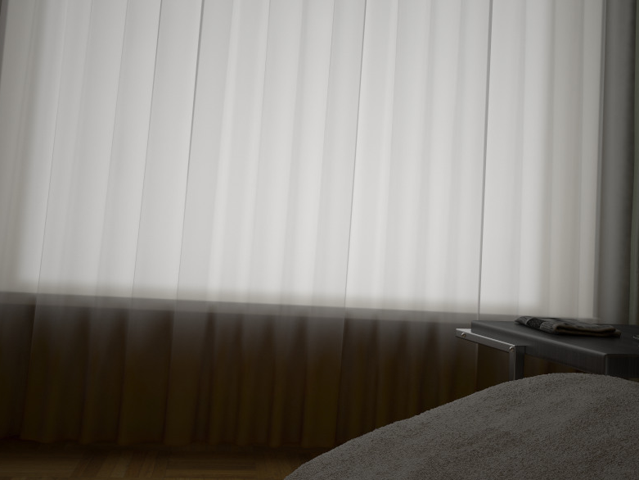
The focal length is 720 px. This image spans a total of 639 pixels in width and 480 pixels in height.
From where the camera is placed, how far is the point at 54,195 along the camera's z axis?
2.26 meters

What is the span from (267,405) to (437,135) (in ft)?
3.46

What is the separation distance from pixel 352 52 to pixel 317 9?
0.19 metres

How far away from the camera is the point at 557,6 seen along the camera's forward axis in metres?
2.50

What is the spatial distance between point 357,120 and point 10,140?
1.10 meters

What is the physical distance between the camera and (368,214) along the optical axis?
2.40 metres

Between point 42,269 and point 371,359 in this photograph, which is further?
point 371,359

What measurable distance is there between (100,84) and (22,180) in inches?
15.0

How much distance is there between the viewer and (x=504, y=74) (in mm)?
2483

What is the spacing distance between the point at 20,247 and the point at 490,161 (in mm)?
1560

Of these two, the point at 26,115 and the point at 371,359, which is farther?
the point at 371,359

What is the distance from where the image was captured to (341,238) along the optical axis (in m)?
2.38

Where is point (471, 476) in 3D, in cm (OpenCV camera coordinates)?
(17, 27, 85)

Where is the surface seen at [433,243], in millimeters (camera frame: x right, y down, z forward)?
(386, 12, 2454)

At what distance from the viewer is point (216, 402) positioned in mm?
2335

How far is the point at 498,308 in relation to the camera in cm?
249

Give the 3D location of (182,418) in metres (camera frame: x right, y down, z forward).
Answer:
(-0.43, 0.55, 2.30)

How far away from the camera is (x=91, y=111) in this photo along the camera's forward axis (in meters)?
2.28

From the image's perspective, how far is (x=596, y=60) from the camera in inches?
99.8

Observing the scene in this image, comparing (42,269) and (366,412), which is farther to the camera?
(366,412)

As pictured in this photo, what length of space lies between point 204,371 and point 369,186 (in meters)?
0.80
